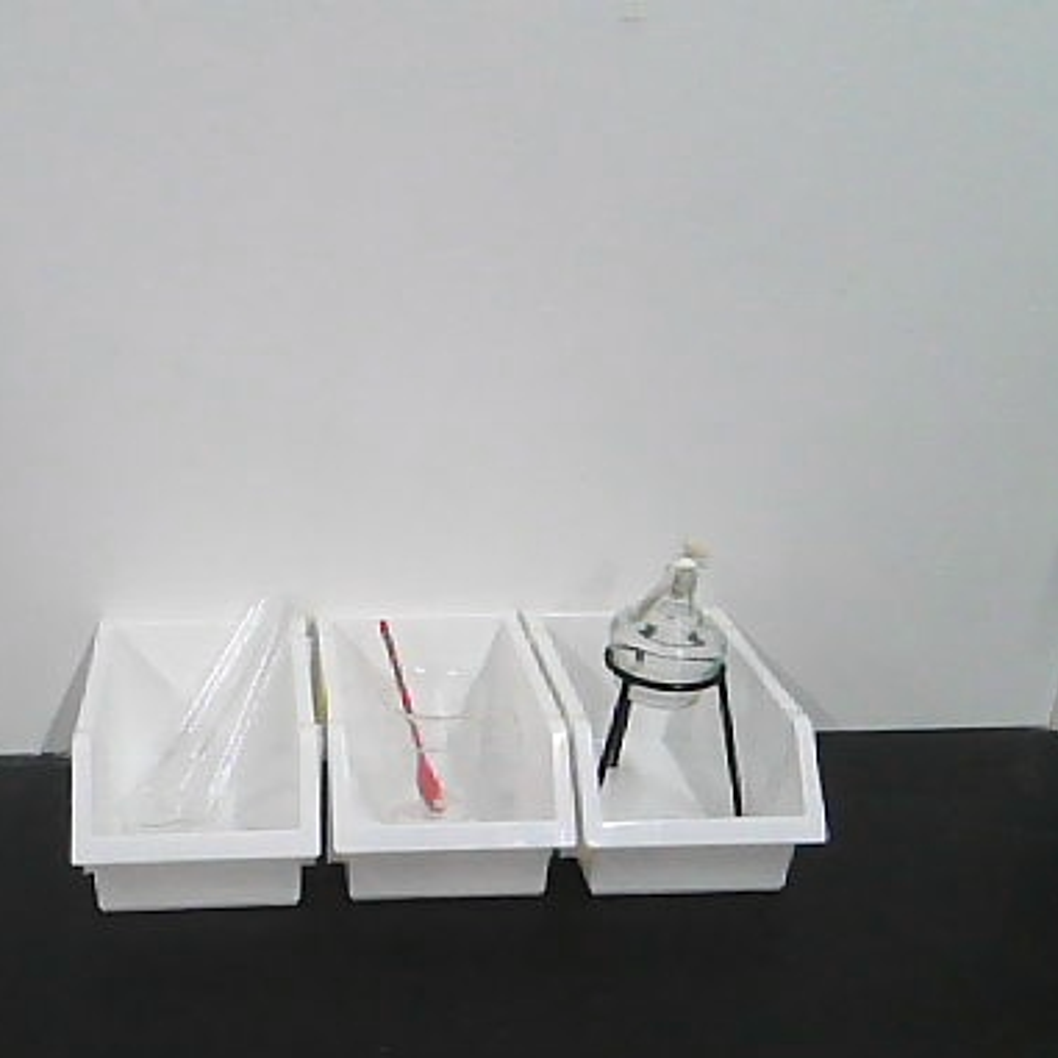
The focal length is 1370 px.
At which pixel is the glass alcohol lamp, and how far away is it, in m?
(670, 620), 0.904 m
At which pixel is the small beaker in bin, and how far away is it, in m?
(442, 745), 1.013 m
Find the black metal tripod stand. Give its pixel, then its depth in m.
(623, 687), 1.036 m
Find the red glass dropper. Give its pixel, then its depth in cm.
(429, 781), 98.5 cm
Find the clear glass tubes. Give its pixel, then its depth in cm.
(187, 776), 99.7 cm
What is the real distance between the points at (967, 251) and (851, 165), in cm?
11.0
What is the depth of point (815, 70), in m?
0.906
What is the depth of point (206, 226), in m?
0.916
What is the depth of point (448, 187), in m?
0.916
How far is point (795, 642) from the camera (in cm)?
107.2
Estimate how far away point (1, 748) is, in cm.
105.9
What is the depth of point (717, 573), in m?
1.040
